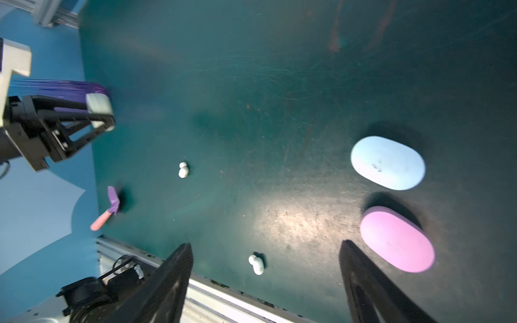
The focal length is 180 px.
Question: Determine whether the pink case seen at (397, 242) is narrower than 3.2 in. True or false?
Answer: True.

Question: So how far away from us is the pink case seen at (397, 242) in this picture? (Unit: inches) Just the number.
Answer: 6.6

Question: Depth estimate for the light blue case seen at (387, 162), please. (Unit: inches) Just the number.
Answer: 6.5

